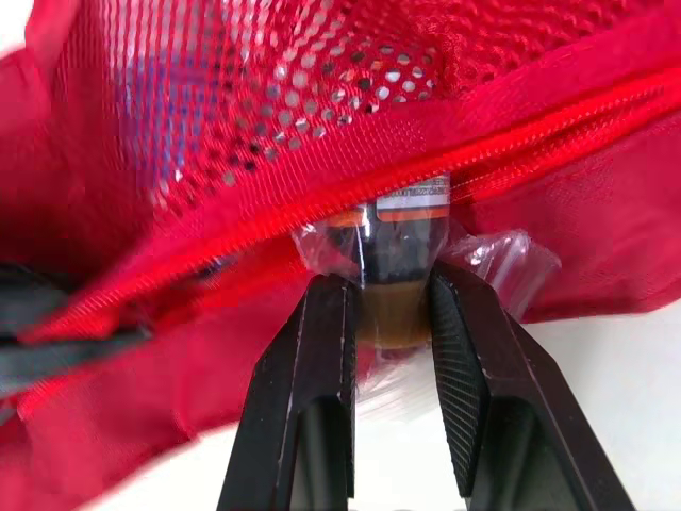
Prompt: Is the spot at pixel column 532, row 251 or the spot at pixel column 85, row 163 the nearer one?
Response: The spot at pixel column 532, row 251, I think.

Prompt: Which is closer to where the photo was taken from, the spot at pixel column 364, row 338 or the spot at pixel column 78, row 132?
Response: The spot at pixel column 364, row 338 is nearer the lens.

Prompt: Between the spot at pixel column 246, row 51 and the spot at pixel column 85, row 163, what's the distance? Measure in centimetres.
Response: Just about 6.7 cm.

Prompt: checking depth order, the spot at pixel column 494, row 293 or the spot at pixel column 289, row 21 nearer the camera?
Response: The spot at pixel column 494, row 293, I think.

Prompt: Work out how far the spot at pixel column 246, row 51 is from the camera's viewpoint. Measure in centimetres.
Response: That's 10.5 cm.

